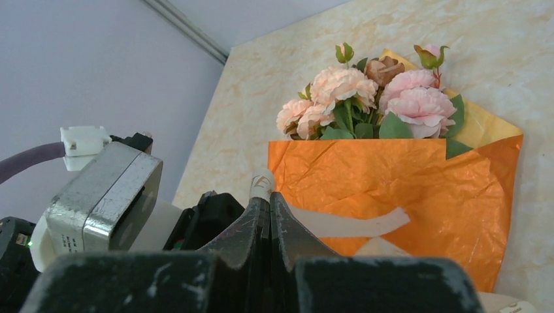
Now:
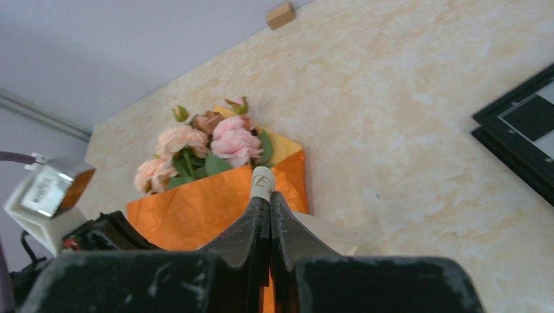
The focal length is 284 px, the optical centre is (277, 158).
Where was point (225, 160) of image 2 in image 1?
[407, 124]
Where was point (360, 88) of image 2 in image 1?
out of view
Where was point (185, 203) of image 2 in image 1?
[340, 161]
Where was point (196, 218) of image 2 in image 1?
[350, 182]
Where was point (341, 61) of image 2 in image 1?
out of view
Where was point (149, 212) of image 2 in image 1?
[294, 157]
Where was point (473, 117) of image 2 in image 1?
out of view
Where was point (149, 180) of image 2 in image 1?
[294, 122]
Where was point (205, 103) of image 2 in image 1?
[369, 44]
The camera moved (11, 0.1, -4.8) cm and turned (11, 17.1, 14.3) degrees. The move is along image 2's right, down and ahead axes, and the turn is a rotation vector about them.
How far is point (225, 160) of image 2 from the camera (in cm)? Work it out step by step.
In image 1: (407, 124)
Lens distortion: small
With the camera's turn undone = (407, 124) rotated by (-11, -17.1, -14.3) degrees = (309, 161)
Parallax in x = 309 - 225 = 84 px
Pixels from centre = 309 - 277 = 32 px
Depth = (focal length * move right - pixels from centre * move ahead) / parallax = (284 * 11 - 32 * (-4.8)) / 84 = (3124 - (-153.6)) / 84 = 3277.6 / 84 = 39.0 cm
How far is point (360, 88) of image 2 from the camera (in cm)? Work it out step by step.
In image 1: out of view, so can't triangulate
Depth by eye: about 39.8 cm
